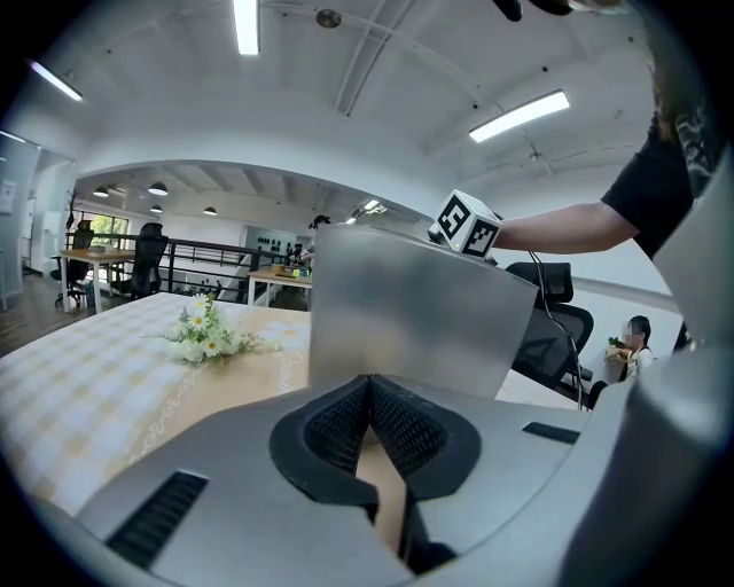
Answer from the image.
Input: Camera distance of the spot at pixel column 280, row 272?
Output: 2.096 meters.
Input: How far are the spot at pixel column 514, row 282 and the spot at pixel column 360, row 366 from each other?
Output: That's roughly 0.202 meters.
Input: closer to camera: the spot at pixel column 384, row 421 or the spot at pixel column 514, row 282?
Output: The spot at pixel column 384, row 421 is closest.
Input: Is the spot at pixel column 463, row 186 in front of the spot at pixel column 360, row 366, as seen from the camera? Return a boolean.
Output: false
